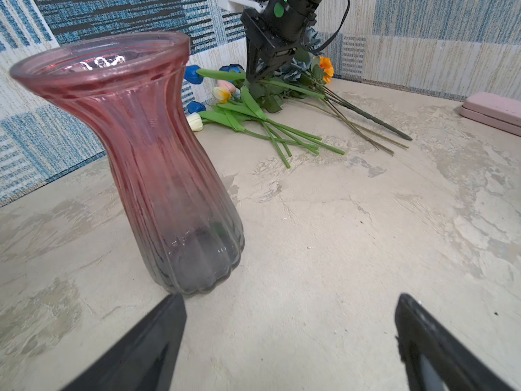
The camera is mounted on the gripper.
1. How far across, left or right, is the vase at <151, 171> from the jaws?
9.7cm left.
